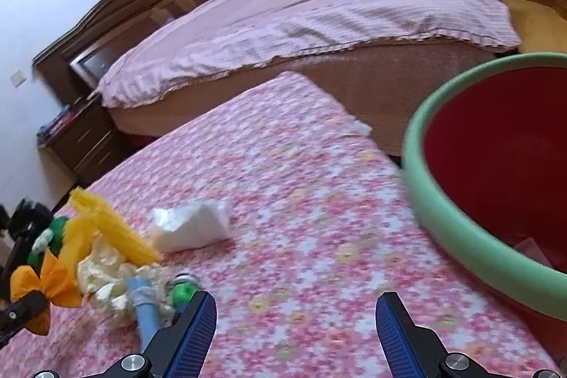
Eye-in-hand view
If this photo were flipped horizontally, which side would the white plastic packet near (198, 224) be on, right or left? right
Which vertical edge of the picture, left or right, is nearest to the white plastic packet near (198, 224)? left
